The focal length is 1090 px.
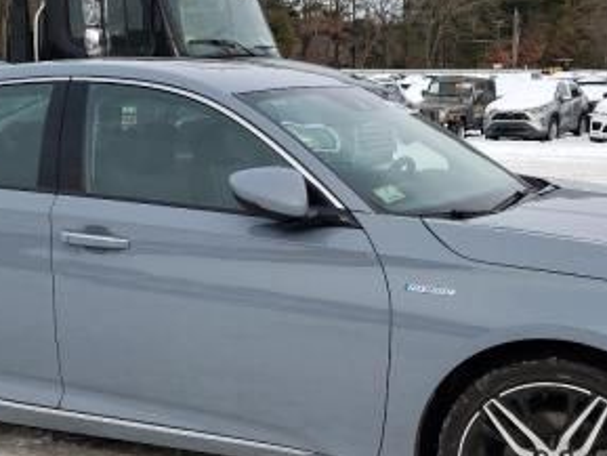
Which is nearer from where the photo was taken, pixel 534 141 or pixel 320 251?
pixel 320 251

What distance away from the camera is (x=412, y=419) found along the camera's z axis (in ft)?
10.9

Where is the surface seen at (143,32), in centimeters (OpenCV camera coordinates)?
(-121, -148, 845)

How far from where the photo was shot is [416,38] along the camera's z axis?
7659 cm

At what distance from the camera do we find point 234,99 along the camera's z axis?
148 inches

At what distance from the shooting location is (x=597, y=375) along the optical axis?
10.1 ft

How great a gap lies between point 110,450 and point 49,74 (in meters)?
1.48

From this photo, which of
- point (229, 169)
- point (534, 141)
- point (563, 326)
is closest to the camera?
point (563, 326)

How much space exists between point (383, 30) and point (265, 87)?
7373 centimetres

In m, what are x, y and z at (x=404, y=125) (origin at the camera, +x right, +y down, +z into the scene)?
(0.40, -0.40, 4.33)

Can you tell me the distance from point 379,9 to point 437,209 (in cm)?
7464

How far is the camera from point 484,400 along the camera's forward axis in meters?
3.20

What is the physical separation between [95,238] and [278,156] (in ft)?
2.30

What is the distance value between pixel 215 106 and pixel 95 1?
5054 mm

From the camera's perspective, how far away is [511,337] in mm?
3146

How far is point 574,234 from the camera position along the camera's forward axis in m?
3.35

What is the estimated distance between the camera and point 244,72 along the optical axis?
413cm

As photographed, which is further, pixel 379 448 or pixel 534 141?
pixel 534 141

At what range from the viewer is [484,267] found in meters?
3.24

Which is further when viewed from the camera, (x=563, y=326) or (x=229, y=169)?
(x=229, y=169)

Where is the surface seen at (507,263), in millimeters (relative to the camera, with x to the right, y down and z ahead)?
(605, 107, 3229)

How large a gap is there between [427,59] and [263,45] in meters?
67.7

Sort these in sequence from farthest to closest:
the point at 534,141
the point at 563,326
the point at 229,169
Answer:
the point at 534,141 > the point at 229,169 > the point at 563,326
